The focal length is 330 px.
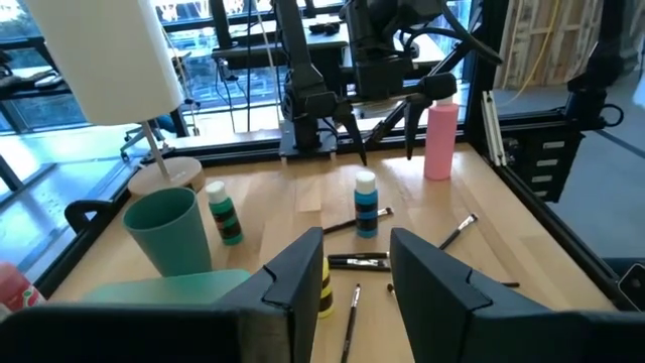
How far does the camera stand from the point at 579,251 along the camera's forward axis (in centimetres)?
43.0

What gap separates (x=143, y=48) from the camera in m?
0.486

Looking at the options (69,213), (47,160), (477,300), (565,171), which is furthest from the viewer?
(47,160)

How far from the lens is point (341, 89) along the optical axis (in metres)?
1.109

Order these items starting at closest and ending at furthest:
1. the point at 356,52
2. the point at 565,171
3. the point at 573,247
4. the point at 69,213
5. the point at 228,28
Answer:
the point at 356,52
the point at 573,247
the point at 69,213
the point at 565,171
the point at 228,28

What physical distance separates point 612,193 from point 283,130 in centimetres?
200.1

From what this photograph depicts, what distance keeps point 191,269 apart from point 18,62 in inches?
111.73

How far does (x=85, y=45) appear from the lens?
456 mm

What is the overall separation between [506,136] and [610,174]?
1823 millimetres

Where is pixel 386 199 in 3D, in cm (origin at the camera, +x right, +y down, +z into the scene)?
(10.6, 2.5, 56.9)

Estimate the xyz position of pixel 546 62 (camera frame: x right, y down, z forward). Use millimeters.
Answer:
(2157, -1198, 3149)

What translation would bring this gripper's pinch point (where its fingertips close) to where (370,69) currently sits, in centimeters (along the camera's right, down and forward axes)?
(4.1, -15.0, 26.0)

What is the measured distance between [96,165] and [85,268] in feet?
8.889

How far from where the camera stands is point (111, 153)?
2.858 meters

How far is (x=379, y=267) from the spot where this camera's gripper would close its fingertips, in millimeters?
347

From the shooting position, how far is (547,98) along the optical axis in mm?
3099

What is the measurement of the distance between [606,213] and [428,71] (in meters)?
1.398

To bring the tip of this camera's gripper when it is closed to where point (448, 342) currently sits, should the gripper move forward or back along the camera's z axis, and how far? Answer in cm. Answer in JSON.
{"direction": "back", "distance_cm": 4.5}

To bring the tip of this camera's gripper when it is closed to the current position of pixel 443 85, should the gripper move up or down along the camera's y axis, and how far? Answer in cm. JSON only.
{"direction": "up", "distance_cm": 14.0}

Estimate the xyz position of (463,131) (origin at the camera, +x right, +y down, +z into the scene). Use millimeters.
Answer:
(302, -117, 715)

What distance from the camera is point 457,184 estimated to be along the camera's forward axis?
0.588 m

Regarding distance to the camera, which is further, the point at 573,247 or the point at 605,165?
the point at 605,165

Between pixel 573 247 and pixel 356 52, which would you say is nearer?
pixel 356 52

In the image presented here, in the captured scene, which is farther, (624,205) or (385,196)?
(624,205)

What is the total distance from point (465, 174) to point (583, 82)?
1.097 feet

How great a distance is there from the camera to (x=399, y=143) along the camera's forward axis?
0.710 m

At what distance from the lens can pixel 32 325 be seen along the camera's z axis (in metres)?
0.035
